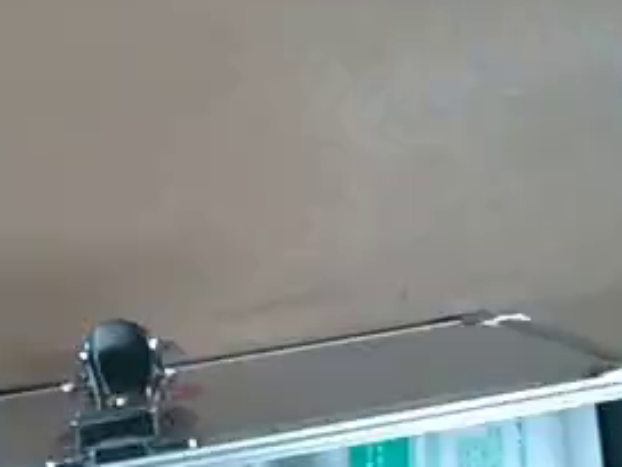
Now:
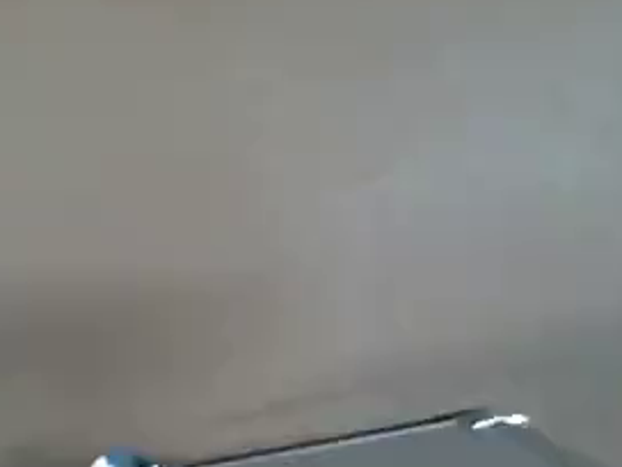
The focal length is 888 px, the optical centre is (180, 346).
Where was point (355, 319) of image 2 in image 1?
[360, 212]
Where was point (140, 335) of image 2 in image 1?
[133, 224]
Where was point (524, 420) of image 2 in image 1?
[530, 318]
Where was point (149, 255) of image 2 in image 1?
[145, 138]
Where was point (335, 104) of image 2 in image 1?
out of view
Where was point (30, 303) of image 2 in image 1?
[17, 187]
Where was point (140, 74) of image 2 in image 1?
out of view
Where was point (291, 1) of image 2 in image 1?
out of view
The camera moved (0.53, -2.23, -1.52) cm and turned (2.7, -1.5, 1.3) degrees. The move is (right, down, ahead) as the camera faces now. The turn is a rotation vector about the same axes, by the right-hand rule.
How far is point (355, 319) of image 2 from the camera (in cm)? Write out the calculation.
In image 1: (360, 212)
Lens distortion: small
Without the rotation = (360, 212) rotated by (-2.7, 1.5, -1.3) degrees = (381, 250)
Parallax in y = 250 - 319 = -69 px
Pixels from centre = 250 - 346 = -96 px
Depth = (focal length * move down - pixels from centre * move ahead) / parallax = (888 * (-2.23) - (-96) * (-1.52)) / (-69) = (-1980.24 - 145.92) / (-69) = -2126.16 / (-69) = 30.8 cm
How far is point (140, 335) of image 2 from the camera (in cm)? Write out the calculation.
In image 1: (133, 224)
Lens distortion: small
Without the rotation = (133, 224) rotated by (-2.7, 1.5, -1.3) degrees = (154, 267)
Parallax in y = 267 - 335 = -68 px
Pixels from centre = 267 - 346 = -79 px
Depth = (focal length * move down - pixels from centre * move ahead) / parallax = (888 * (-2.23) - (-79) * (-1.52)) / (-68) = (-1980.24 - 120.08) / (-68) = -2100.32 / (-68) = 30.9 cm
